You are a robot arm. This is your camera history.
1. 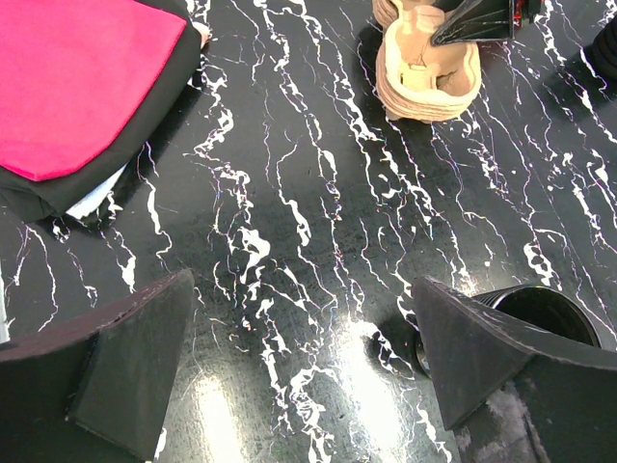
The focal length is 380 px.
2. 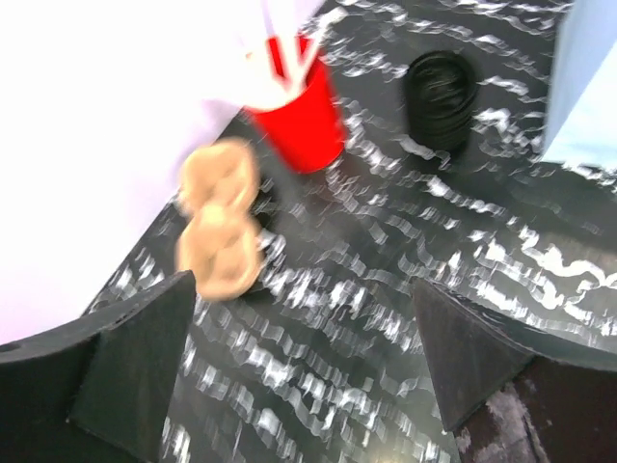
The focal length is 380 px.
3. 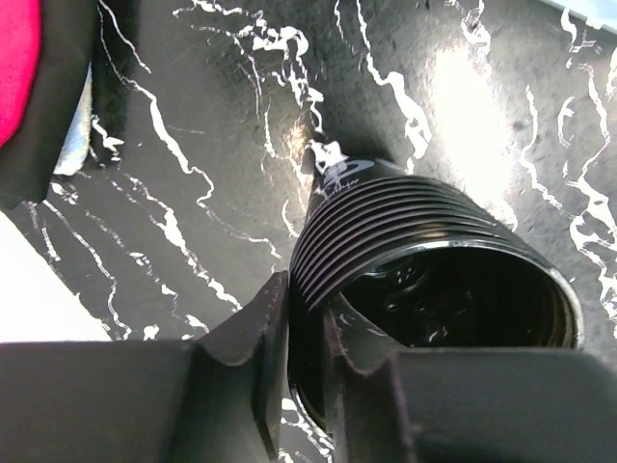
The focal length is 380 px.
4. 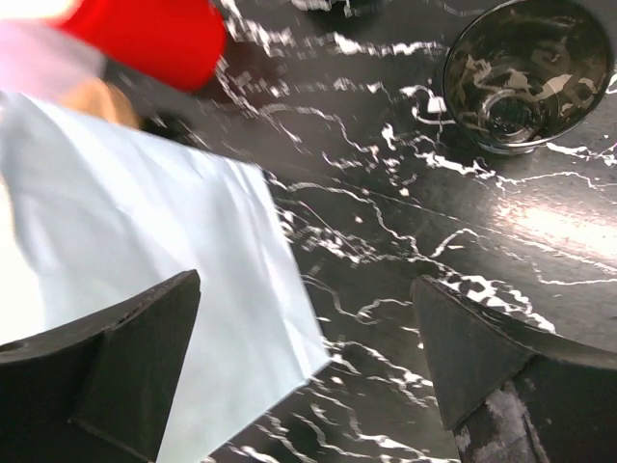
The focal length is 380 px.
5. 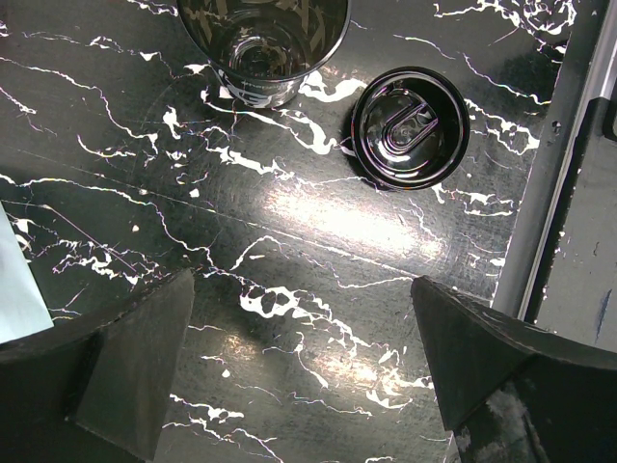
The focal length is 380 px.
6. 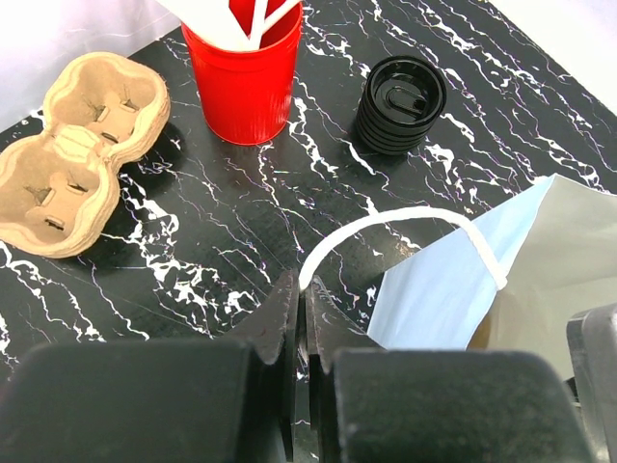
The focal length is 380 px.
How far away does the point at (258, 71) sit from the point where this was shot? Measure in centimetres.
about 33.6 cm
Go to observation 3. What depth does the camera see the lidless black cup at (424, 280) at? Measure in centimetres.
about 16.5 cm
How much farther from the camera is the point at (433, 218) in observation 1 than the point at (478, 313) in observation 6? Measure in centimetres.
25.4 cm
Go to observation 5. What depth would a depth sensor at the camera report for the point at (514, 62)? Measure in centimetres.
about 31.2 cm
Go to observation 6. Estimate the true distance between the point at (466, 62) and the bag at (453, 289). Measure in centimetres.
about 44.5 cm
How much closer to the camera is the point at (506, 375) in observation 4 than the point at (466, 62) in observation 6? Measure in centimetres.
45.1 cm
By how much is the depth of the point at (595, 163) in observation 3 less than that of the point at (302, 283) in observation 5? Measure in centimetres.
6.2 cm
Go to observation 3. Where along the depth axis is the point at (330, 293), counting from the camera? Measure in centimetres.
about 10.4 cm
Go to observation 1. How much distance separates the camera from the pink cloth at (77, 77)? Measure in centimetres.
about 36.8 cm
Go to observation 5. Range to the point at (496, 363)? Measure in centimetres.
about 8.7 cm
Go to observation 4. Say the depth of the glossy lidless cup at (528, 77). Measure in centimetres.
about 29.7 cm
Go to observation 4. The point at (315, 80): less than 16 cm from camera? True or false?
false
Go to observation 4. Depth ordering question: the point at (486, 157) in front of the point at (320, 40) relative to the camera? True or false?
true
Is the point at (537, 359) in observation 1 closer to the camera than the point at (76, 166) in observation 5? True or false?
true
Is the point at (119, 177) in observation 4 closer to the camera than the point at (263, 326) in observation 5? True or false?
true
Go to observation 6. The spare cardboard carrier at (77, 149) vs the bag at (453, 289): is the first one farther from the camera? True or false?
true
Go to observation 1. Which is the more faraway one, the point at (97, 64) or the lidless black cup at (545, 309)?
the point at (97, 64)
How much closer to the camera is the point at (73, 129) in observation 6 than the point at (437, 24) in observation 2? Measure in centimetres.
21.1 cm
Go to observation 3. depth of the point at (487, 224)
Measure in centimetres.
about 11.0 cm
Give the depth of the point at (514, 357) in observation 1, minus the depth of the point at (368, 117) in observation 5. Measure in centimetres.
-20.5 cm
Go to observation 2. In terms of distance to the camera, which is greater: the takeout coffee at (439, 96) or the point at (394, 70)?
the point at (394, 70)
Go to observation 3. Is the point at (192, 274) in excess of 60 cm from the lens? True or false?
false
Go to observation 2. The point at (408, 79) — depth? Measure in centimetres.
about 44.9 cm
